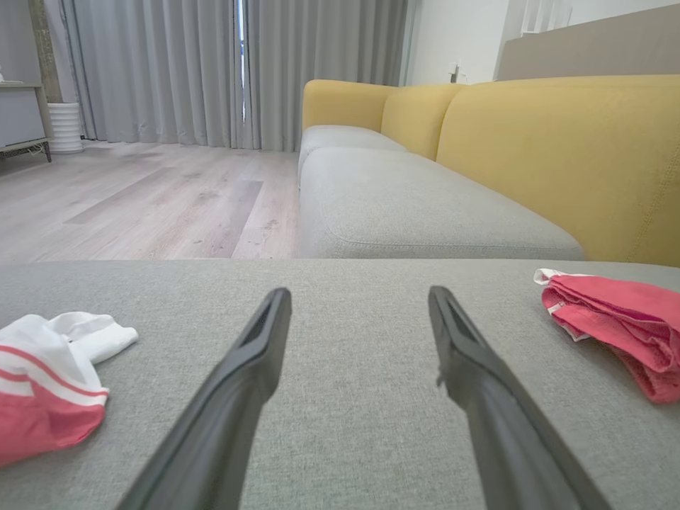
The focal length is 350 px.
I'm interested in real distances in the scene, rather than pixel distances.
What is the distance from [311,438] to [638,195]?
0.76 metres

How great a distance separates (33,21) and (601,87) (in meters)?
3.41

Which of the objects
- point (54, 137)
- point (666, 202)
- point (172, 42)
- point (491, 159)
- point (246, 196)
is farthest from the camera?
point (172, 42)

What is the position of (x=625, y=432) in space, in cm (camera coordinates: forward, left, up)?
(20.1, -18.3, -11.3)

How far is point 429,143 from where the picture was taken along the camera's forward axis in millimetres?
1679

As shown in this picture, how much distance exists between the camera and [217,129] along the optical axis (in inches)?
135.46

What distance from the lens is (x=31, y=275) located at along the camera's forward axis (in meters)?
0.37

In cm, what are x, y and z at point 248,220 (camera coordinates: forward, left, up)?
(162.1, 41.6, 15.7)

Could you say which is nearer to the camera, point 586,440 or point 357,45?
point 586,440

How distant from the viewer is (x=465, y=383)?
73mm

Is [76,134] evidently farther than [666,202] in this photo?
Yes

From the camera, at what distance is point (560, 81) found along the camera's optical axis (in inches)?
36.48

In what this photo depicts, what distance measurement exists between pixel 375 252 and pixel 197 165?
2.40 m

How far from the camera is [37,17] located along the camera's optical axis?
241.6 cm

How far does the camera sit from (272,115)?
3444 millimetres

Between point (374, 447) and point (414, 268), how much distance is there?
25.9 cm

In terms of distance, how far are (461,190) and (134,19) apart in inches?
138.34

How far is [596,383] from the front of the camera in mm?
236

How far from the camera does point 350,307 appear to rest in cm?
31.2

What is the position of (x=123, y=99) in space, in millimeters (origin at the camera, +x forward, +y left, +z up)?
(3253, 1973, 1421)

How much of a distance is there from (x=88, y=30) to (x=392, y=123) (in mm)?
2787

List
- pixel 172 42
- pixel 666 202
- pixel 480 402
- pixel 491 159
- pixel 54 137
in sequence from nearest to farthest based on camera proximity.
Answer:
pixel 480 402, pixel 666 202, pixel 491 159, pixel 54 137, pixel 172 42

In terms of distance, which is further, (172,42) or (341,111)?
(172,42)
